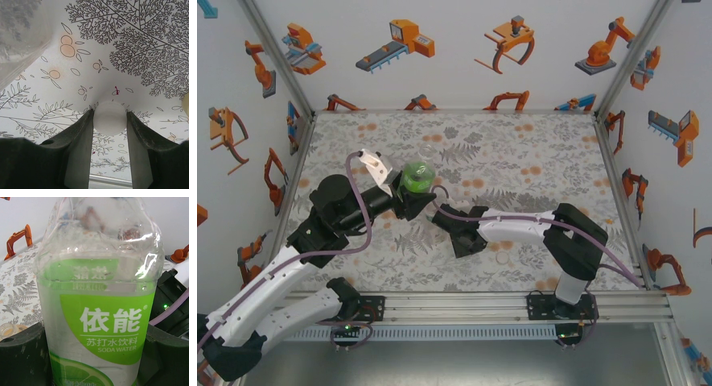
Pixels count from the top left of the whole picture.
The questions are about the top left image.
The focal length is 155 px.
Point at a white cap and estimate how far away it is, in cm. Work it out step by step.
Location: (110, 117)
Endpoints: (109, 101), (109, 135)
Span in pixels = 135 − 101 = 34 px
Real span ≈ 3.2 cm
Depth = focal length × real span ÷ span in pixels = 155 × 3.2 ÷ 34 = 14.6 cm
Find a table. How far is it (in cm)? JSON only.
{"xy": [162, 47], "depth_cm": 11.4}
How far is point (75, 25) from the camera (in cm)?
10.6
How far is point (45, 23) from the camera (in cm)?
10.6
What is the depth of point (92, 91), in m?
0.136
